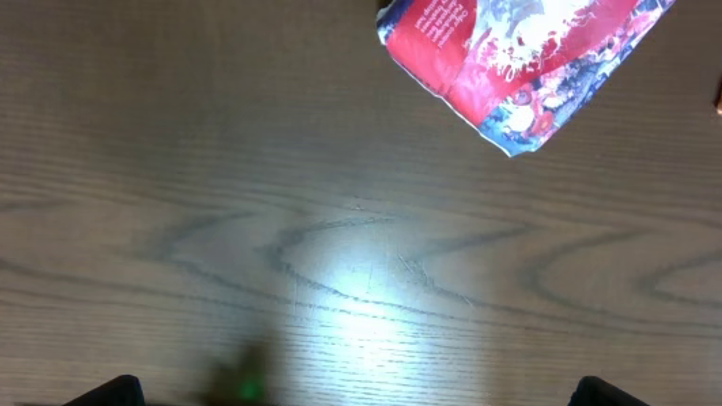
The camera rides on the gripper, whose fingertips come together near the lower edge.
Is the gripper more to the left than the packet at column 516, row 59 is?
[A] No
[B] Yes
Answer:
[B]
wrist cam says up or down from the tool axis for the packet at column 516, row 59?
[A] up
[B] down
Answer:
[A]
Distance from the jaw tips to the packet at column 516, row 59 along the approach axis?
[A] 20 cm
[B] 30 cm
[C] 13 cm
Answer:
[A]
